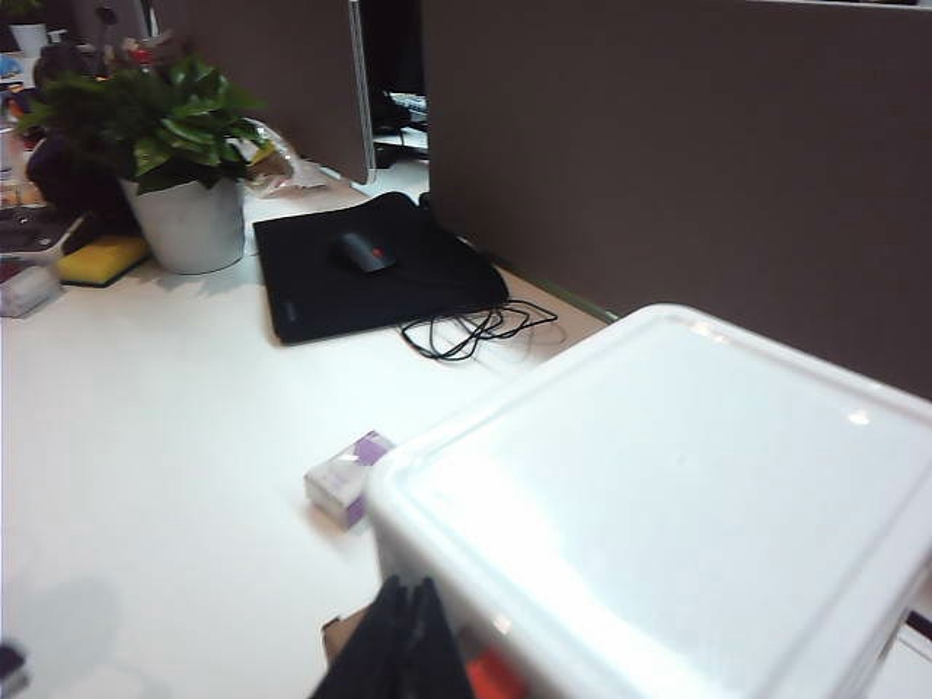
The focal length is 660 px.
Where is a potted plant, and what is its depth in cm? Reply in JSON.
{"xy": [182, 219], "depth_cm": 87.2}
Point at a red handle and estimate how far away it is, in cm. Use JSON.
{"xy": [490, 676], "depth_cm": 17.7}
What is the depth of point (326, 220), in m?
1.029
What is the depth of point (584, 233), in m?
0.756
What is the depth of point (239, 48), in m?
1.386
